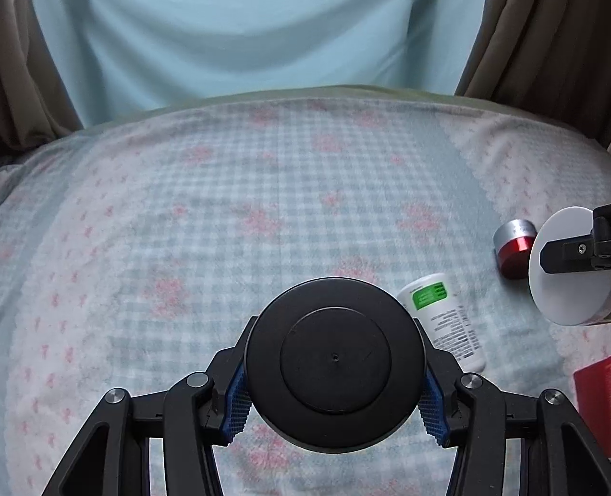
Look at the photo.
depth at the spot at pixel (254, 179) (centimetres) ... 35
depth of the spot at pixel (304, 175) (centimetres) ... 35
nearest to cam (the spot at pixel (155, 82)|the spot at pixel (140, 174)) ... spot at pixel (140, 174)
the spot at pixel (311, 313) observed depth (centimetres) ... 9
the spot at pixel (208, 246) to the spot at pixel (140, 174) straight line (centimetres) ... 19
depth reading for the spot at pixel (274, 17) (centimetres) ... 57
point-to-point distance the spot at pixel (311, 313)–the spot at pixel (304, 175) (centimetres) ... 28
